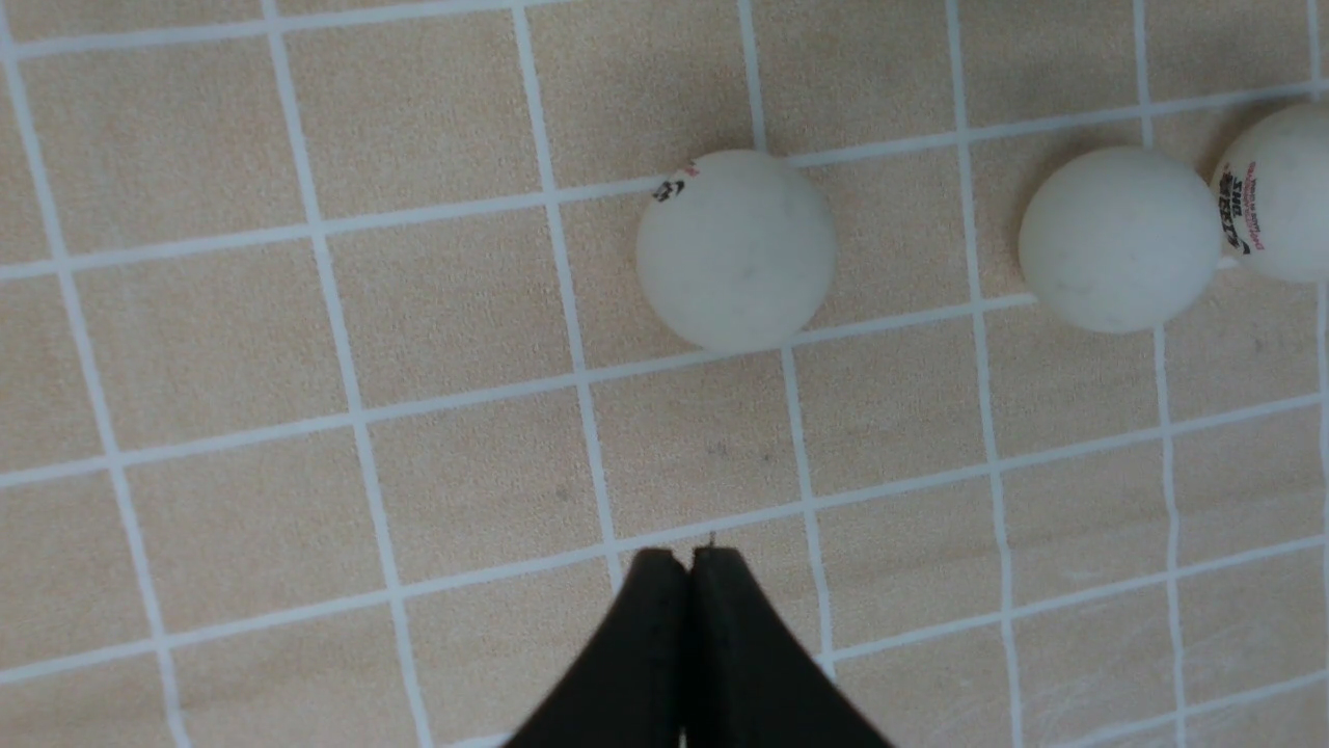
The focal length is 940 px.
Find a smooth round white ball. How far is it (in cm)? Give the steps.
Pixel: (735, 232)
Opposite edges: (736, 151), (736, 352)
Span in pixels = 352 - 151 = 201 px
Actual span ≈ 3.8 cm
Depth = focal length · actual span / span in pixels = 940 · 3.8 / 201 = 17.8 cm
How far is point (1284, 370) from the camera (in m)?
0.240
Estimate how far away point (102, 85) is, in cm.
17.7
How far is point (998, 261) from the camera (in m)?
0.220
